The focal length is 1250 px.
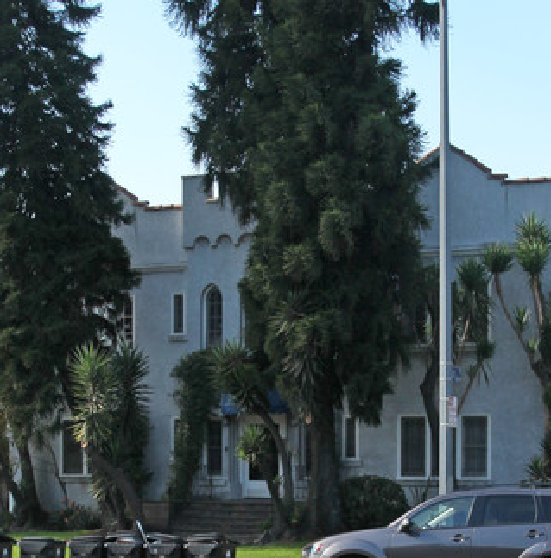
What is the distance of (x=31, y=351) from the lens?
27621mm

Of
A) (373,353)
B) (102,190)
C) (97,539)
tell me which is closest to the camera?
(97,539)

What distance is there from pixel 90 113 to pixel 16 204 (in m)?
2.86

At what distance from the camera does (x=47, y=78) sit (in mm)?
29251

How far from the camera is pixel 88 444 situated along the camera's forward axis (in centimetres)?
2610

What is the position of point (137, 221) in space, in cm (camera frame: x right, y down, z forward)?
(-352, -144, 3228)

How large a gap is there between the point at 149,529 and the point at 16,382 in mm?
4561

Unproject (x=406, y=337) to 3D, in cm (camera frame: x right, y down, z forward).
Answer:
(273, 122, 2592)

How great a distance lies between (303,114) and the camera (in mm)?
24548

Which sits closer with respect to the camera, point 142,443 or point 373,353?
point 373,353

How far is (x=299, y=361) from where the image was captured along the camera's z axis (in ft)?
80.6

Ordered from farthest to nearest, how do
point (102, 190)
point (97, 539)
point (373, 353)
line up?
point (102, 190)
point (373, 353)
point (97, 539)

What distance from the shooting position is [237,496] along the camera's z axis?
99.0ft

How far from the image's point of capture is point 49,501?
32.0 m

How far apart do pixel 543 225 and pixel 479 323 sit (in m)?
2.66

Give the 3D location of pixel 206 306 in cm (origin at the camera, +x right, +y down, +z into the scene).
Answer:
(-171, 69, 3115)

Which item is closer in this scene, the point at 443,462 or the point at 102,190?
the point at 443,462

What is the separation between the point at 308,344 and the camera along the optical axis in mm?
24289

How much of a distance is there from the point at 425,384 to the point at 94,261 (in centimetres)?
828

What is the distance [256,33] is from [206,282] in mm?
6707

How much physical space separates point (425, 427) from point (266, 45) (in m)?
9.27

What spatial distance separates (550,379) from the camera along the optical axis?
26.3 meters

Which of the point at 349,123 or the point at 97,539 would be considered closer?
the point at 97,539
